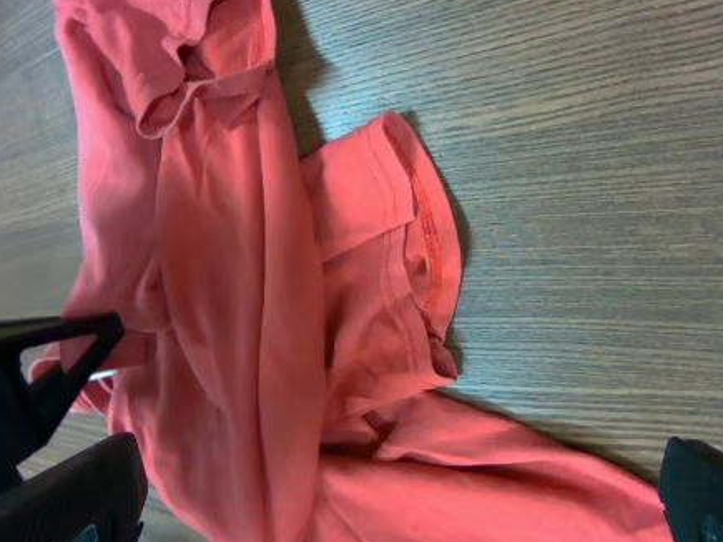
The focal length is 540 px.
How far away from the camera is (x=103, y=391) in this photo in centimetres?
37.6

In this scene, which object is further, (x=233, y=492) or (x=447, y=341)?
(x=233, y=492)

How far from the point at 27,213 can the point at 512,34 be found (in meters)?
0.376

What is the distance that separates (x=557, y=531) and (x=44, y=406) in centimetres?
26.3

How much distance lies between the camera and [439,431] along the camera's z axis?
0.269 meters

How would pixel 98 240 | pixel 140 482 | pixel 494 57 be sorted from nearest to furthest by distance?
pixel 140 482 < pixel 494 57 < pixel 98 240

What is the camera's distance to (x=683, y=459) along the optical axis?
8.4 cm

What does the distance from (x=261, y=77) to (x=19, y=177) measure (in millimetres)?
258

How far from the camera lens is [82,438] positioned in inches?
18.49

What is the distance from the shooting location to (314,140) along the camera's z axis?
27.8 cm

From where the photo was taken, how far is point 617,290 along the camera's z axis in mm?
220

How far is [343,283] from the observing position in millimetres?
281

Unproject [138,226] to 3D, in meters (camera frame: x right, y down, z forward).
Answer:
(-0.122, -0.024, 0.310)

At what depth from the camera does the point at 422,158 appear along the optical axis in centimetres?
24.8

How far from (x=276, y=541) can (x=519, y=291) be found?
0.603 ft

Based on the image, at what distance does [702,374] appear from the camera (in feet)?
0.694

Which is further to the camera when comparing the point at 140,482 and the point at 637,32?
the point at 637,32

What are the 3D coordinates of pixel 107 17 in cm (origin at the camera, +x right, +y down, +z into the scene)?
(-12.4, -12.4, 27.4)

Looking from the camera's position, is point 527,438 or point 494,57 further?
point 527,438

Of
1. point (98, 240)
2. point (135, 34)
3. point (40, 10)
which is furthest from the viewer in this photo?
point (40, 10)

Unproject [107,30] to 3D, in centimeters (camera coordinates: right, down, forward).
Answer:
(-12.6, -12.0, 27.8)

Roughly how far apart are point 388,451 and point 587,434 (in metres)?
0.102

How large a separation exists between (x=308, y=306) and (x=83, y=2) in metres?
0.193
